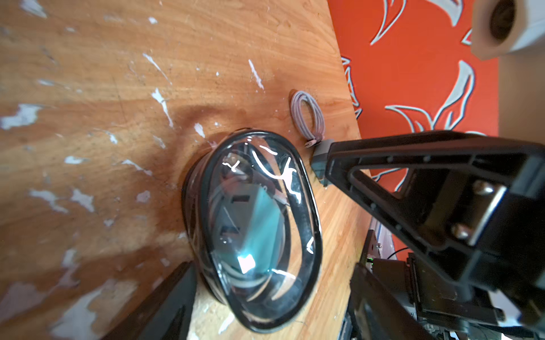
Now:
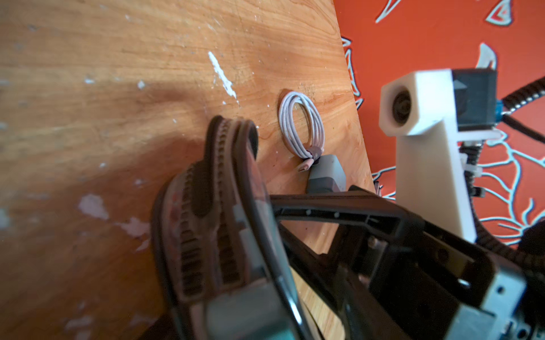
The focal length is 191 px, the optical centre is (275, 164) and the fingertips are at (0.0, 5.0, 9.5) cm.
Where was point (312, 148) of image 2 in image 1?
[315, 133]
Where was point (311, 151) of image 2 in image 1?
[314, 134]
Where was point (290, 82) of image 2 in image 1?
[299, 85]
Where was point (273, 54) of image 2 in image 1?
[286, 64]
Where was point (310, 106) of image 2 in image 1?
[313, 103]
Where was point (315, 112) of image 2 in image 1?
[317, 108]
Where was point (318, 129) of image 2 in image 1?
[320, 121]
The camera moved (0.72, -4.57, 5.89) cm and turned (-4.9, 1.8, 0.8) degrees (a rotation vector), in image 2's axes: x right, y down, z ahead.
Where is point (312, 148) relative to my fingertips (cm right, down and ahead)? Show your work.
In image 1: (315, 133)
Lens distortion: small
Without the rotation = (315, 133) rotated by (4.9, -1.8, -0.8) degrees = (309, 116)
Shift in y = 116 - 148 = -32 px
Pixels from centre = 116 - 164 = -48 px
Depth = (focal length * move down - pixels from centre * move ahead) / shift = (191 * (-4.57) - (-48) * 5.89) / (-32) = (-872.87 - (-282.72)) / (-32) = -590.15 / (-32) = 18.4 cm
Right of the camera = (x - centre x) * depth / focal length = (312 - 275) * 18.4 / 191 = 3.6 cm
Down from the camera = (y - centre y) * depth / focal length = (148 - 164) * 18.4 / 191 = -1.5 cm
From the fingertips = (right, down, depth) - fingertips = (3.6, -1.5, 18.4) - (0.0, 5.0, 9.5) = (3.6, -6.5, 8.9) cm
If I closed now, would that point be between the fingertips? no
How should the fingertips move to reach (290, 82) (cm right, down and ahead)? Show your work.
In image 1: (299, 85)
Lens distortion: small, but non-square pixels can throw off triangulation
Depth by eye ~ 19.3 cm
Right of the camera ~ 1.5 cm
Down from the camera ~ -7.8 cm
From the fingertips = (right, down, depth) - fingertips = (1.5, -7.8, 19.3) - (0.0, 5.0, 9.5) = (1.5, -12.8, 9.8) cm
If I closed now, would that point be between the fingertips? no
